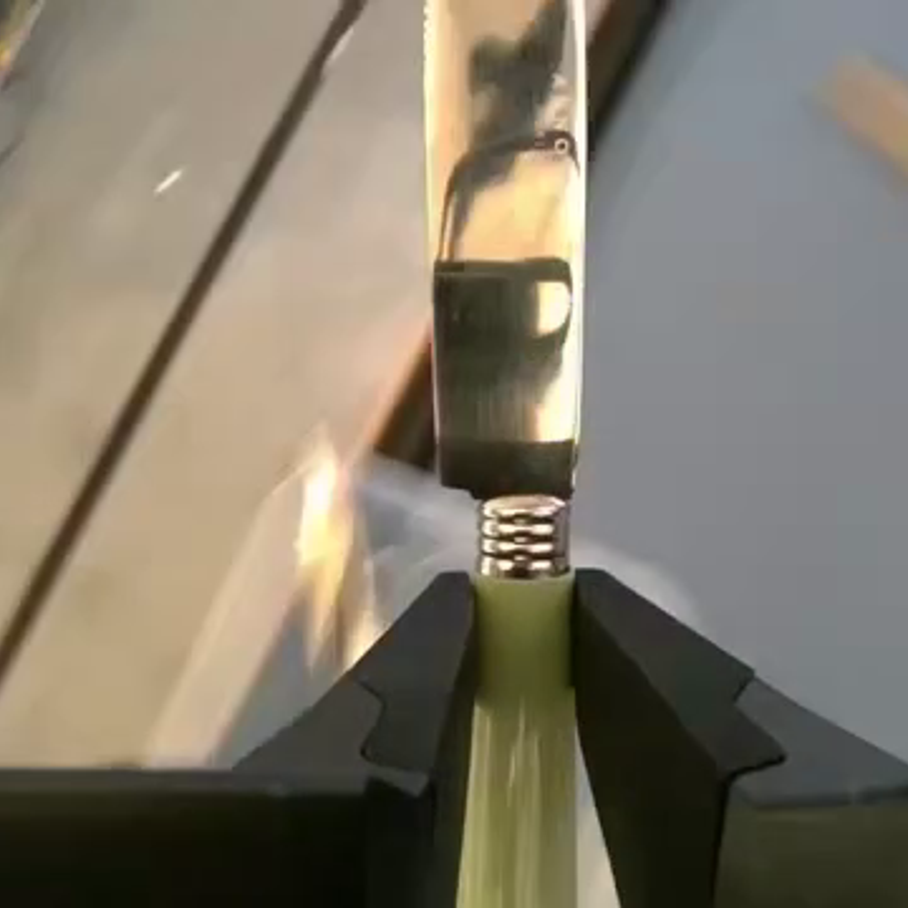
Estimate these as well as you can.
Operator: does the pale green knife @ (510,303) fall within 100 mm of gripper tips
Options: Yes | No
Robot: Yes
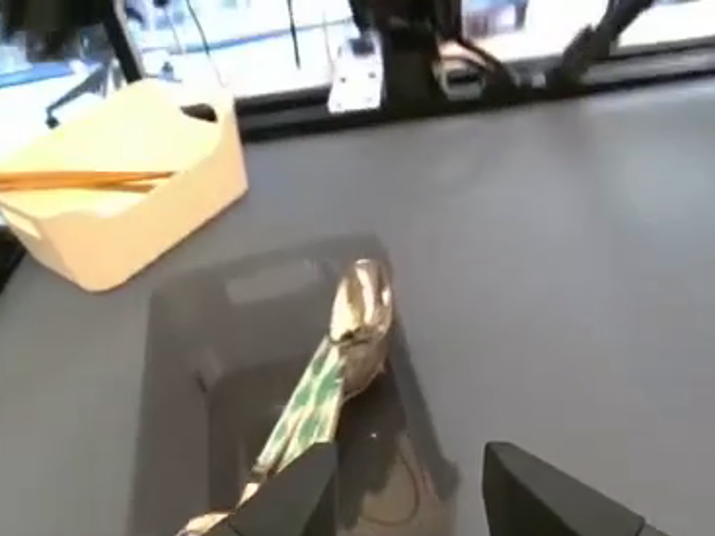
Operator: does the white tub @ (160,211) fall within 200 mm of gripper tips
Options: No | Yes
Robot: No
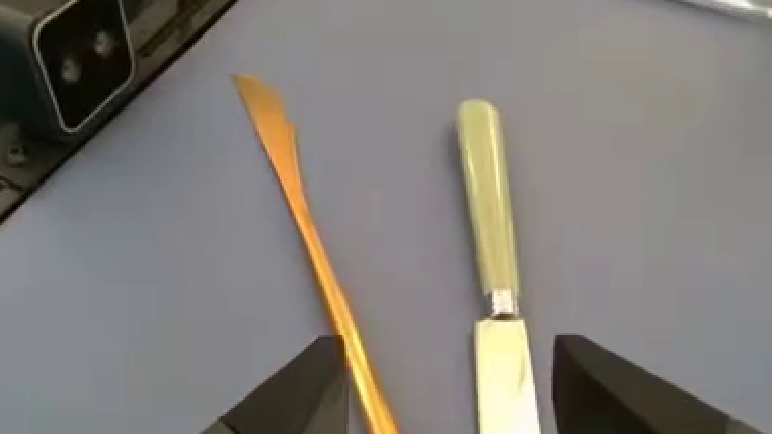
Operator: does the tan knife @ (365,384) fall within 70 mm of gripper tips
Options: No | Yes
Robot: No
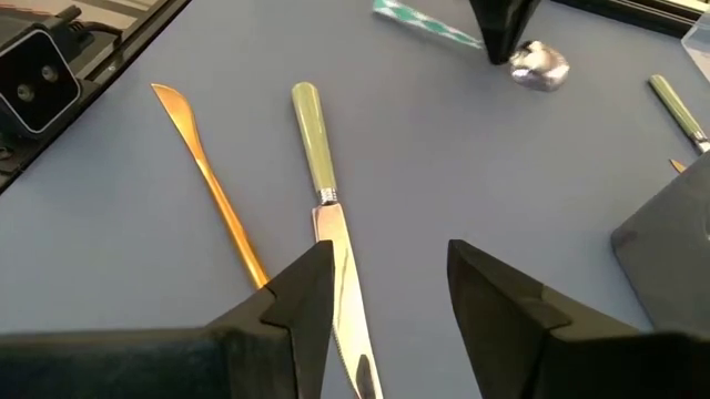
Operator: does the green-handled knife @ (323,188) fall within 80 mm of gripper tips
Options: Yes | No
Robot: No
